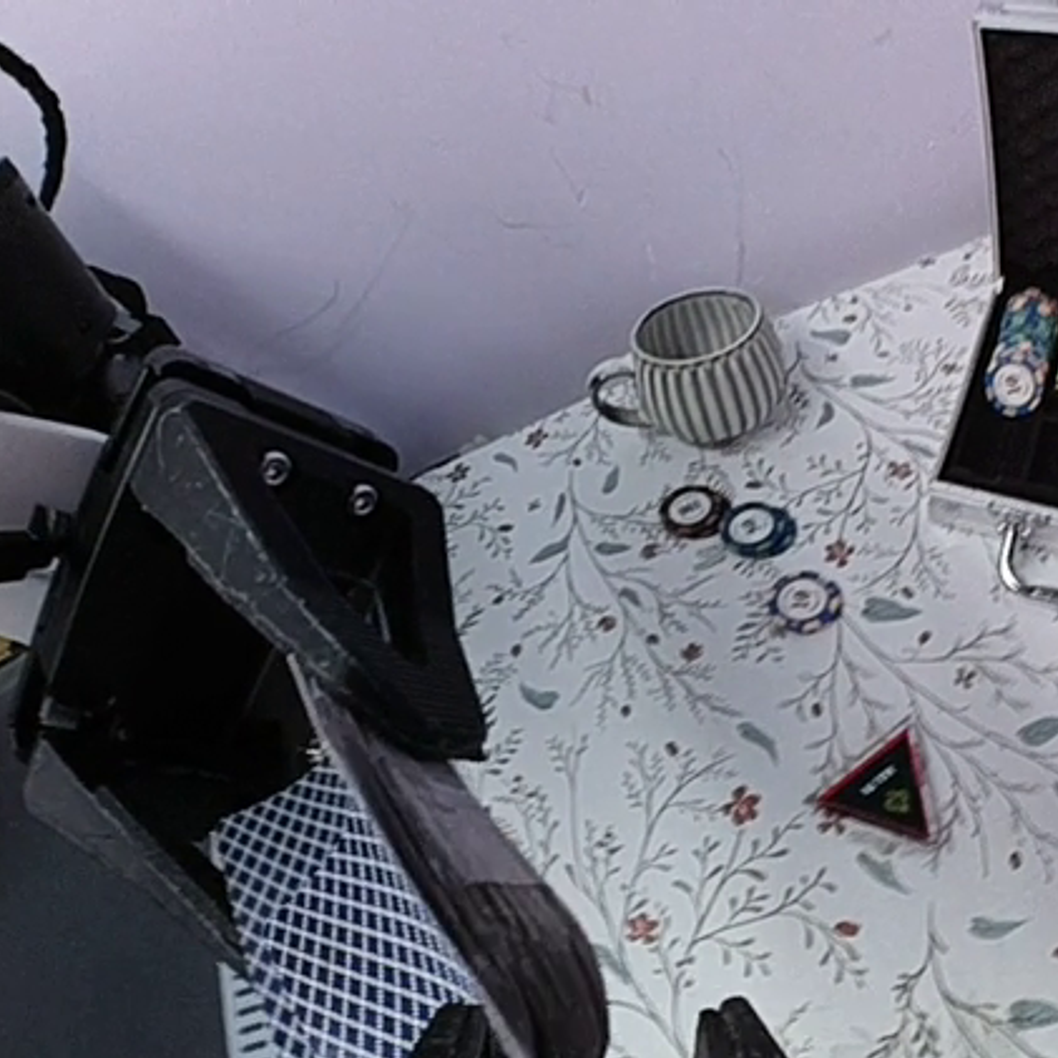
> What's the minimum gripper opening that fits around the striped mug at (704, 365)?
Roughly 4.2 in.
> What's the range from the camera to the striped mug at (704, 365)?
About 19.8 in.
